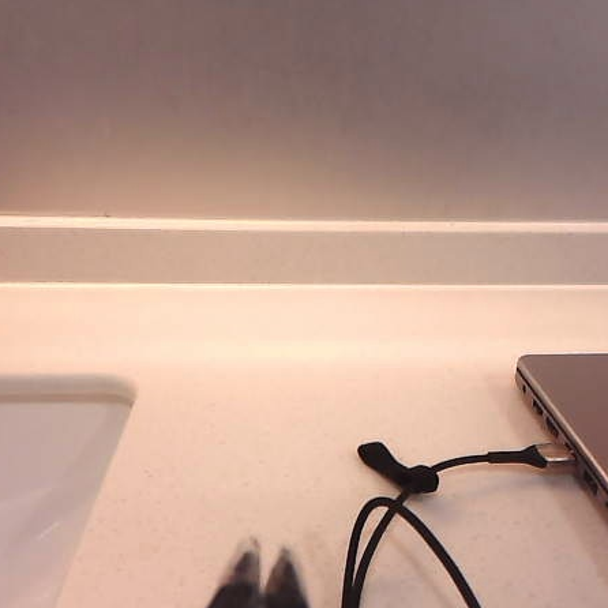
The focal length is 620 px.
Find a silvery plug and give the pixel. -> (552, 457)
